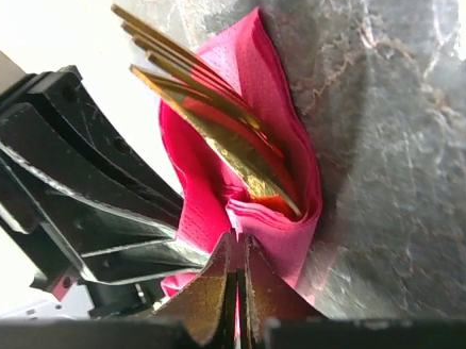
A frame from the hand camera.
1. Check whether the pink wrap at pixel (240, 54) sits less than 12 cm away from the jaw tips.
yes
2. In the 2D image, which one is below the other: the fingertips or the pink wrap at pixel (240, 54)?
the fingertips
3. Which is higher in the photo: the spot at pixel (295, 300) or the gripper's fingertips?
the gripper's fingertips
